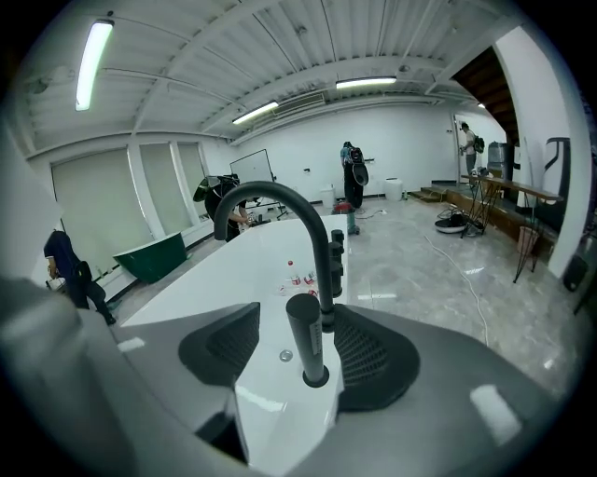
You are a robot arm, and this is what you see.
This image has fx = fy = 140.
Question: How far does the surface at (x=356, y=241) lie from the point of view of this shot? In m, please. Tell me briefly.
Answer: Close to 1.79 m.

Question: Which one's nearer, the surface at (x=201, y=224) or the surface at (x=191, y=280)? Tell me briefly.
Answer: The surface at (x=191, y=280), by the look of it.

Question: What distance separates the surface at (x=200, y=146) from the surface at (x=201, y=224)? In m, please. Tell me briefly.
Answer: It comes to 2.31 m.

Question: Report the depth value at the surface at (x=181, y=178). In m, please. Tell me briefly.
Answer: Roughly 2.76 m from the viewpoint.

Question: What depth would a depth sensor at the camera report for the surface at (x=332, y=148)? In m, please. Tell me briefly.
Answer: Roughly 3.61 m.

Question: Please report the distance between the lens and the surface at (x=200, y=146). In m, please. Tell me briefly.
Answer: It's roughly 3.19 m from the lens.

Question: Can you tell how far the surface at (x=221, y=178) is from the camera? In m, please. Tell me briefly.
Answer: The surface at (x=221, y=178) sits about 1.76 m away.

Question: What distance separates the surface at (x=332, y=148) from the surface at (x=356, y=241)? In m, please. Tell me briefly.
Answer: ~3.17 m

